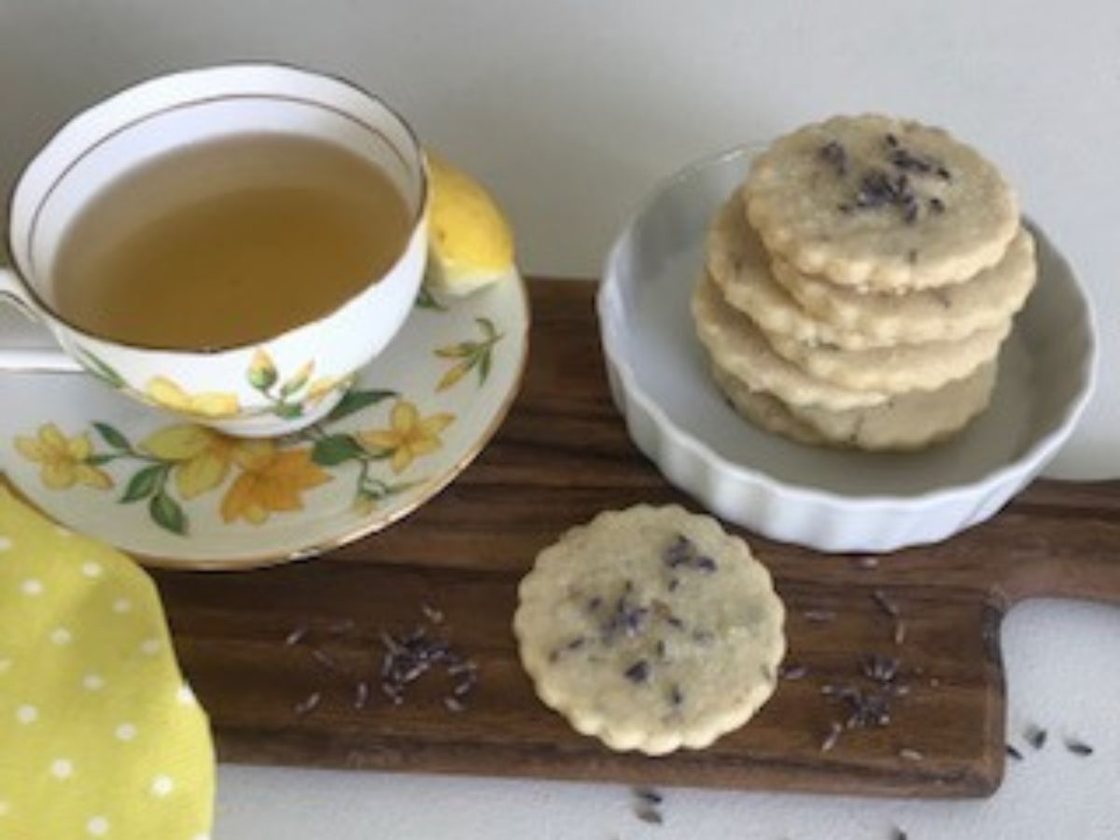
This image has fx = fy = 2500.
The real-world distance between the white fluted dish located at x=813, y=472 and the lemon wedge located at x=464, y=231 is approximately 100 millimeters.
Looking through the camera, the cookie on wooden board located at x=650, y=628 is about 548 millimeters away.
From the viewpoint of this photo, the lemon wedge is 591 millimeters away.
From where the picture was taken, the white fluted dish located at x=813, y=472 is about 588 millimeters away.
Measured in 3D, the distance from the cookie on wooden board located at x=650, y=628 to the pale yellow tea located at x=229, y=242 is 134 millimeters.
The distance from the camera to the point at x=690, y=673 comes out to 542 millimeters.
A straight line from the shortbread cookie located at x=879, y=203 to the point at x=690, y=673 would be 113 millimeters long.
